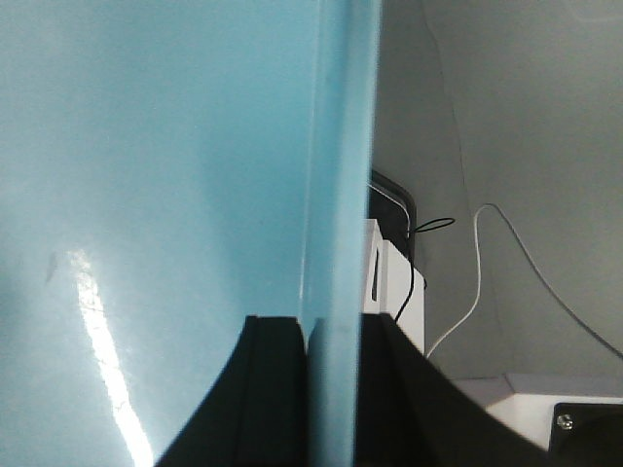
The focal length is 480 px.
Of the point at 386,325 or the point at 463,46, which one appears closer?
the point at 386,325

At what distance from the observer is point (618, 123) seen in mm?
821

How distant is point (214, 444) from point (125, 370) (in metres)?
0.111

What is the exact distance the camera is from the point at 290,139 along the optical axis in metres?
0.166

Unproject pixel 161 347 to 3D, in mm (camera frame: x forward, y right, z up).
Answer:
(170, -52, -46)

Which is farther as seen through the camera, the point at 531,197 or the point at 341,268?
the point at 531,197

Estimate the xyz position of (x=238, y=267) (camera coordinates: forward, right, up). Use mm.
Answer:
(169, -26, -17)

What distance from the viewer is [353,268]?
9.8 cm

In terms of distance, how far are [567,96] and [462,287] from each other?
1.613 ft

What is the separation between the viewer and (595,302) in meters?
1.195

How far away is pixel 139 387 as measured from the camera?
6.66 inches

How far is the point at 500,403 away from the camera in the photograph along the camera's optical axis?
36.0 cm

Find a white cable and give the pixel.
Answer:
[479,264]

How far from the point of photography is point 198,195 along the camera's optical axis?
0.550 ft

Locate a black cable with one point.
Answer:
(412, 276)

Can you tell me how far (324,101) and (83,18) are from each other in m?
0.086

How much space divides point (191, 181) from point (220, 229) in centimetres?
1.9

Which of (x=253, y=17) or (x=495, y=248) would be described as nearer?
(x=253, y=17)

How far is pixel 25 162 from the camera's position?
0.168 m
